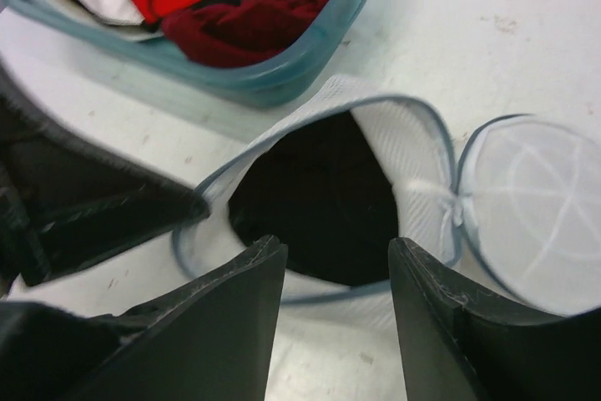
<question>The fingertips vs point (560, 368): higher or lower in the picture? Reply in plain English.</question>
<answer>In the picture, the fingertips appear higher than point (560, 368).</answer>
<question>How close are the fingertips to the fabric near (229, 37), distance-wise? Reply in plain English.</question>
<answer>Approximately 23.1cm.</answer>
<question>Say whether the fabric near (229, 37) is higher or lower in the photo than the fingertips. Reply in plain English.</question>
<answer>The fabric near (229, 37) is higher in the photo.</answer>
